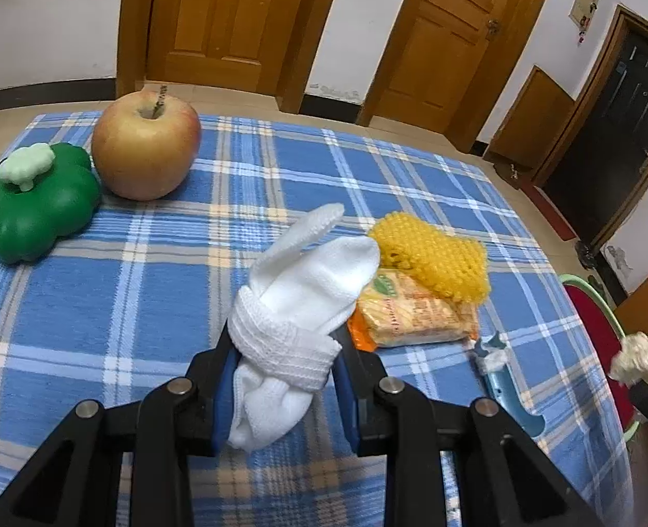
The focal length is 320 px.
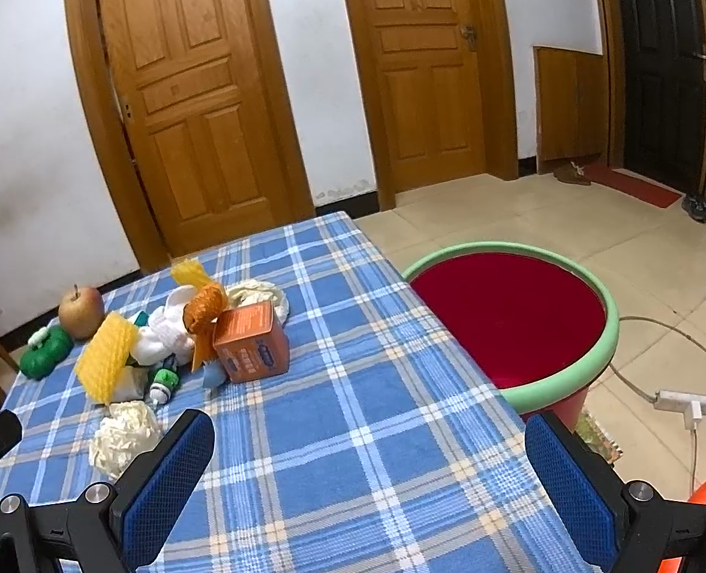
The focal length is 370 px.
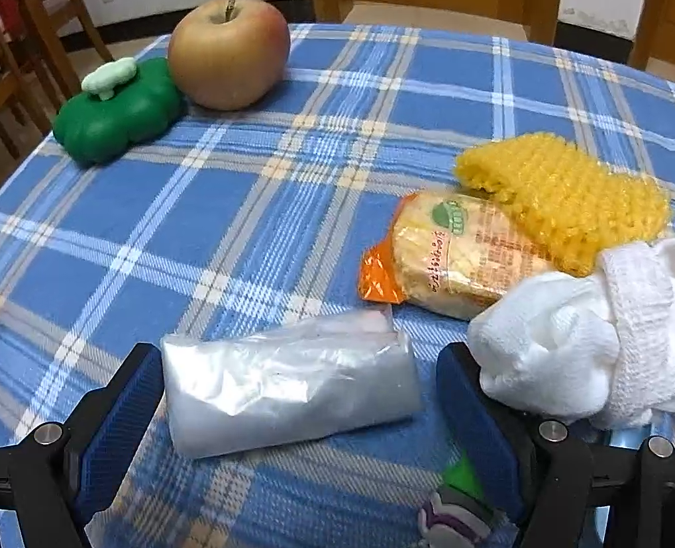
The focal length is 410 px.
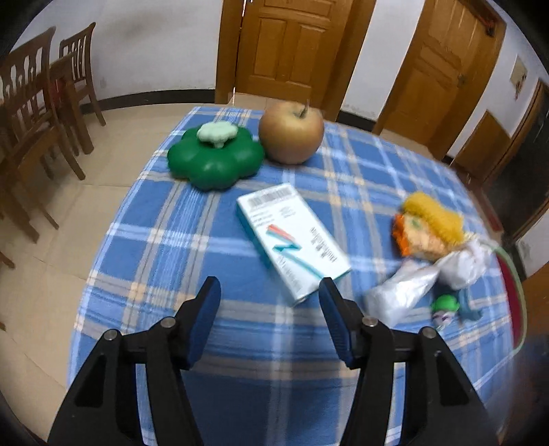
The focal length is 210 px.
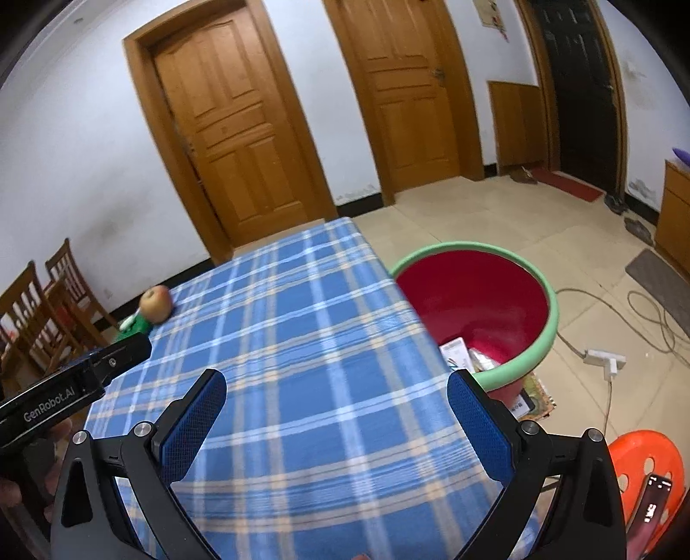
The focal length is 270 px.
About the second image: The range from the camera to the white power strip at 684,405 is 0.611 metres.
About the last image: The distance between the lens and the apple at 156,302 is 0.397 metres.
